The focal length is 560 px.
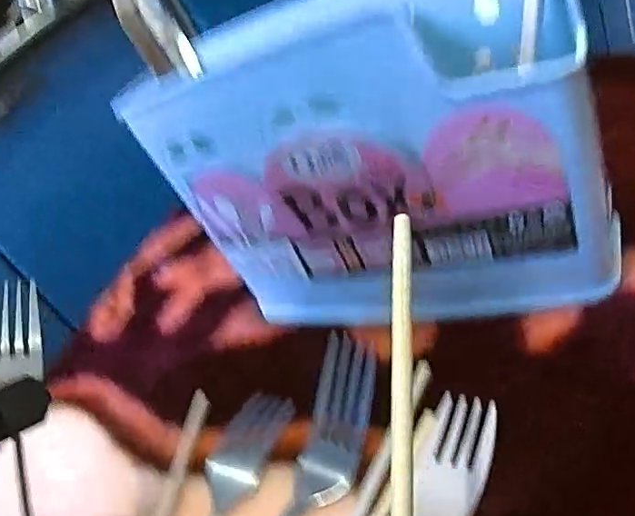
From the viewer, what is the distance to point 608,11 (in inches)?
43.04

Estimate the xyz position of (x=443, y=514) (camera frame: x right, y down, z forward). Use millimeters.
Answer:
(40, 81, 161)

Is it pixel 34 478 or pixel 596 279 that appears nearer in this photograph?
pixel 596 279

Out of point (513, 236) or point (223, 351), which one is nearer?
point (513, 236)

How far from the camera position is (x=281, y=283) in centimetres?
27.8

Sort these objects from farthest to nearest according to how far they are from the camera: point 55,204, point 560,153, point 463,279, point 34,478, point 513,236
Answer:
1. point 55,204
2. point 34,478
3. point 463,279
4. point 513,236
5. point 560,153

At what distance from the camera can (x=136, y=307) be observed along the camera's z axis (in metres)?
0.391

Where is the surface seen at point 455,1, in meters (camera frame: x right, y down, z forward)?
(0.051, -0.109, 0.209)

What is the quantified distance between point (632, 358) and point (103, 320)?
35.8 cm

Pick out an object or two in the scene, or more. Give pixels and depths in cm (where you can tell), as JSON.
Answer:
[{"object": "fork", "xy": [14, 335], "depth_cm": 19.5}, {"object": "chopstick", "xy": [401, 353]}]

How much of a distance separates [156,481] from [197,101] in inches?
6.60

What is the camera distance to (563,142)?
0.176 meters

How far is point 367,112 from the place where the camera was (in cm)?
19.0

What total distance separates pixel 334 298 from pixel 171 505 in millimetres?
123

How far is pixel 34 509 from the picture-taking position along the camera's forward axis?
26.6 centimetres

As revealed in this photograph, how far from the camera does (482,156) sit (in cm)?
18.9

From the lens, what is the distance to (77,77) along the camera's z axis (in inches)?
25.93

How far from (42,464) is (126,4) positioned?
0.859 feet
